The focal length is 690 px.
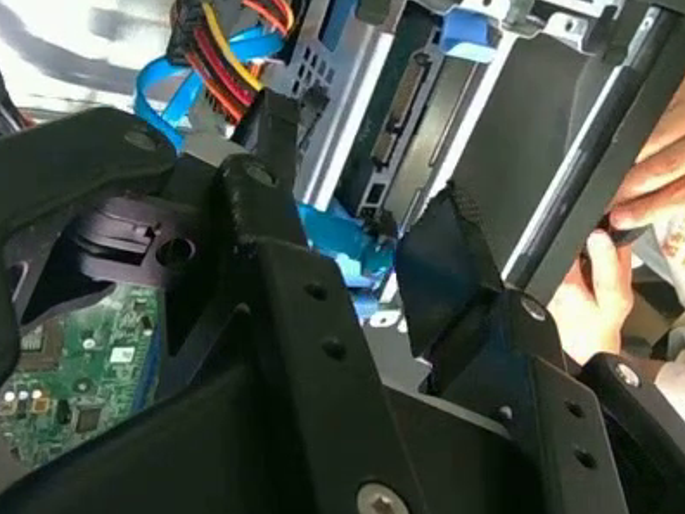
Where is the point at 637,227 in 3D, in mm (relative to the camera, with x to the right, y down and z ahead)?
(215, -22, 509)

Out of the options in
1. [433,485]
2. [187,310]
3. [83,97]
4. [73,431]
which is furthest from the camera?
[73,431]

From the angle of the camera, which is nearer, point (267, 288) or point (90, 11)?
point (267, 288)

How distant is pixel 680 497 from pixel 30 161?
3.91 inches

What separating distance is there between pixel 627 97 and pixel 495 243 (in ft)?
0.24

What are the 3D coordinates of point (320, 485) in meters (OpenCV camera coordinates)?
(-0.002, 0.021, 0.064)

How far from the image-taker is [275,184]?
115mm

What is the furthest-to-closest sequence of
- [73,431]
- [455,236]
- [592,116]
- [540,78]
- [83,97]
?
[73,431]
[83,97]
[540,78]
[592,116]
[455,236]

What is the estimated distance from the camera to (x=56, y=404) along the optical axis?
0.41 m

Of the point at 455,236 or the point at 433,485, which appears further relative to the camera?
the point at 455,236

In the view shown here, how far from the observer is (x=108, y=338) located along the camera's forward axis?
0.40 m

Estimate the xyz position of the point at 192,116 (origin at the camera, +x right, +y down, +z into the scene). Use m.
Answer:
(-0.070, -0.065, 0.314)

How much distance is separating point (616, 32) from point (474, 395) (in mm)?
151

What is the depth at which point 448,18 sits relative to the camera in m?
0.20

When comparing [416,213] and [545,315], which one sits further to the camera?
[416,213]

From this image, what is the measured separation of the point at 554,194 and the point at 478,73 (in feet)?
0.19

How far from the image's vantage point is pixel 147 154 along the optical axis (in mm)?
102

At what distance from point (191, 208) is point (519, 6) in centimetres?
14.9

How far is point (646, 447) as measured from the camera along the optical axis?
0.347 feet

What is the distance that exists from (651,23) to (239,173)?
0.553 ft

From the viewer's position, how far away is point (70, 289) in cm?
9.6

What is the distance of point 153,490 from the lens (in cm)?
6.3

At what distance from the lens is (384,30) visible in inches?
7.91
